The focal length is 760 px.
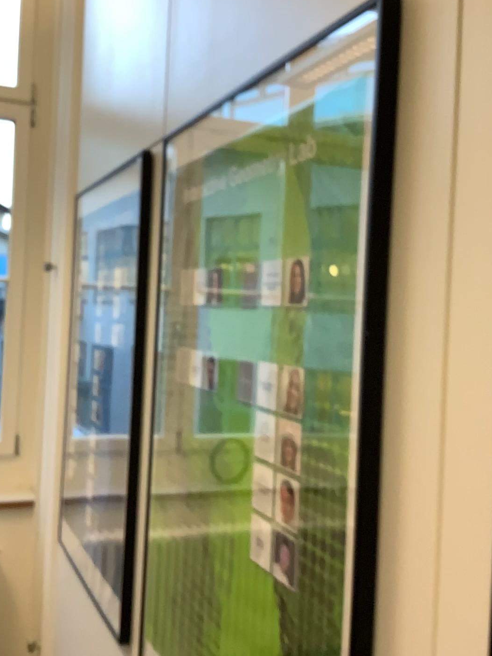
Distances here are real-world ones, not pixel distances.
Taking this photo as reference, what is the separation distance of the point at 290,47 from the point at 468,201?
53cm

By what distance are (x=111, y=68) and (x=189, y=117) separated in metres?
0.77

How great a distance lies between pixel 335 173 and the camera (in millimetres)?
1064

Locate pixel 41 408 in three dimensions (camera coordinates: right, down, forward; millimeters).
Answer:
(-803, 316, 2959)

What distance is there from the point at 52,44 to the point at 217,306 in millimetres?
2182

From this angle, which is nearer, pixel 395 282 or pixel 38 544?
pixel 395 282

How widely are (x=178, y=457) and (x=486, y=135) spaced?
102 centimetres

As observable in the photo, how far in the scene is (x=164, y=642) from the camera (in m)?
1.65

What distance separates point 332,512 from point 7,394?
2708mm

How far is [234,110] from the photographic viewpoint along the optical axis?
4.64ft

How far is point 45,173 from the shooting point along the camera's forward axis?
313cm

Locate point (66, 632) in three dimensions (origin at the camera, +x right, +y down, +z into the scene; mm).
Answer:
(-636, 1074, 2697)

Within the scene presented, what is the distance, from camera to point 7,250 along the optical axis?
11.5ft

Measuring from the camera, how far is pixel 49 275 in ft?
9.41

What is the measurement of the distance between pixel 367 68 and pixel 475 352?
419mm

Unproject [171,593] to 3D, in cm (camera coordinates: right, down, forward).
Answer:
(-16, 56, 163)

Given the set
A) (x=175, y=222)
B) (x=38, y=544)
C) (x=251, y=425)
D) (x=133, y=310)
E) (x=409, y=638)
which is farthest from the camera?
(x=38, y=544)

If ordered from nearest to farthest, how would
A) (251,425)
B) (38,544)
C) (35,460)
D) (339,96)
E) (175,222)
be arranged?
1. (339,96)
2. (251,425)
3. (175,222)
4. (38,544)
5. (35,460)

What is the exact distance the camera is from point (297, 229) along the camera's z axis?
1.18 m

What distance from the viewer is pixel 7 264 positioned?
11.5 ft

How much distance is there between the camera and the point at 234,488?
52.8 inches

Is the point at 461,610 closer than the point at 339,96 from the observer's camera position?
Yes

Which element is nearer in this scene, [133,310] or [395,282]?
[395,282]
